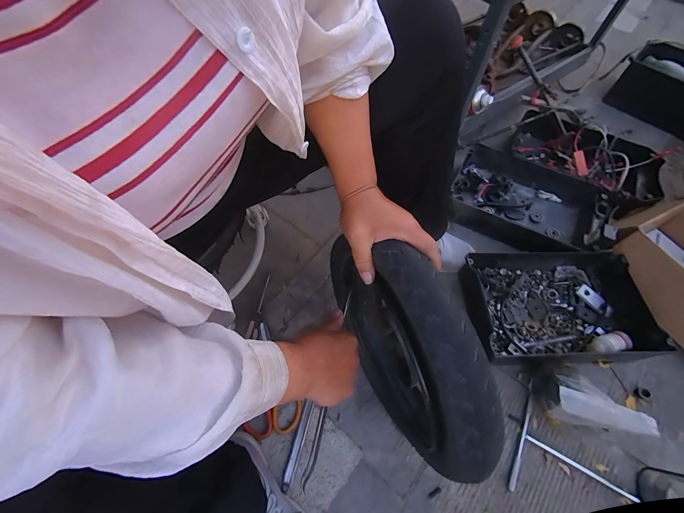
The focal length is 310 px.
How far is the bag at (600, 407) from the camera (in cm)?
52.1
